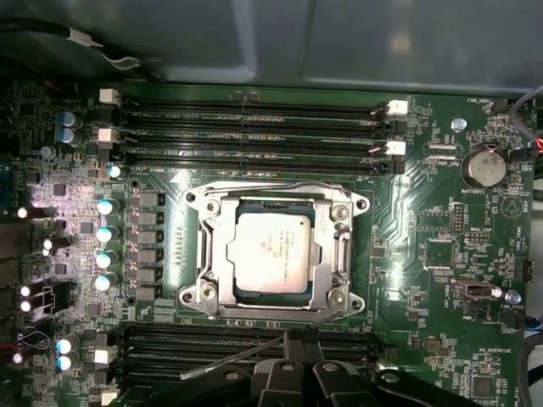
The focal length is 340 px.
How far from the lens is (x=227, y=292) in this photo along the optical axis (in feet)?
0.593

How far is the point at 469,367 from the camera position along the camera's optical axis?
18.8 centimetres

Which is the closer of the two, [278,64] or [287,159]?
[278,64]

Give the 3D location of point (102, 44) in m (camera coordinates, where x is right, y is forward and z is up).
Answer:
(-0.077, 0.153, 0.076)

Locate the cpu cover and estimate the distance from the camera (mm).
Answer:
(340,241), 181 mm

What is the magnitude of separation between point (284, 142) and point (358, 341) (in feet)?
0.380

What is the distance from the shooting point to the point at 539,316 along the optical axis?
0.648 feet

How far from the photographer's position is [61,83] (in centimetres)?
17.9

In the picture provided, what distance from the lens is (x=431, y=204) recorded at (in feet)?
0.610

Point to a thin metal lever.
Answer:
(200, 371)

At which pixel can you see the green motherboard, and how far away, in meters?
[442,254], 0.186 meters

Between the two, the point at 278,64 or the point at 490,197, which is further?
the point at 490,197

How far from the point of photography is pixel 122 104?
17.6cm

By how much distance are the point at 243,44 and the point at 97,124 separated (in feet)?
0.317

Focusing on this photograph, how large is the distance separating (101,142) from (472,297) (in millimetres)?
208

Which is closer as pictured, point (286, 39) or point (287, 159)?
point (286, 39)

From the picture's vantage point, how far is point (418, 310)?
0.187 m

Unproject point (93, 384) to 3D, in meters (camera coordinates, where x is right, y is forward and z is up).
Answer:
(-0.100, 0.190, -0.100)

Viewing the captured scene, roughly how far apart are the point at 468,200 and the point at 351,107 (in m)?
0.083

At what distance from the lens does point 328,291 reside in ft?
0.594
